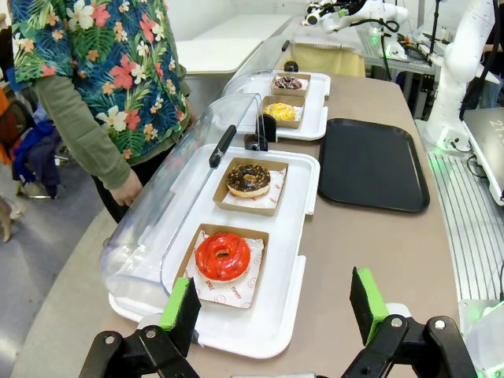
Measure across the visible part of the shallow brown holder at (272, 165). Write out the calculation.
True size ~ 13.5 cm
Edges: (220, 181), (284, 190)
Size in the image = sqrt((284 - 220)**2 + (190 - 181)**2) = 65 px
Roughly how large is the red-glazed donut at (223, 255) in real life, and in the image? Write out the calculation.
True size ~ 9.1 cm
Edges: (195, 257), (250, 257)
Size in the image = 250 - 195 = 55 px
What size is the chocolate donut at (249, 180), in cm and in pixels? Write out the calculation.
True size ~ 9.1 cm
Edges: (227, 180), (270, 180)
Size in the image = 270 - 227 = 43 px
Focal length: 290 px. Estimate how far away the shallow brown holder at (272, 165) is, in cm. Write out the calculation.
Distance from the camera = focal length * true size / size in the image = 290 * 13.5 / 65 = 60.2 cm
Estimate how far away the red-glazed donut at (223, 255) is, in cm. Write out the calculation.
Distance from the camera = focal length * true size / size in the image = 290 * 9.1 / 55 = 48.0 cm
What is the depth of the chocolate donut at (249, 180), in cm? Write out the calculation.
Distance from the camera = focal length * true size / size in the image = 290 * 9.1 / 43 = 61.4 cm
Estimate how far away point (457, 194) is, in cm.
74.2
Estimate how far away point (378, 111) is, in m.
0.846
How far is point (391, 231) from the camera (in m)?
0.513
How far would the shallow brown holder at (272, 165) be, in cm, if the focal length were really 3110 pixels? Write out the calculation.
Distance from the camera = focal length * true size / size in the image = 3110 * 13.5 / 65 = 645.9 cm
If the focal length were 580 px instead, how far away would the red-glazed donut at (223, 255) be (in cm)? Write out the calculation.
Distance from the camera = focal length * true size / size in the image = 580 * 9.1 / 55 = 96.0 cm
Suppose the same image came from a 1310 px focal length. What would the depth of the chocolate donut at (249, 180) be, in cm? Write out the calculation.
Distance from the camera = focal length * true size / size in the image = 1310 * 9.1 / 43 = 277.2 cm
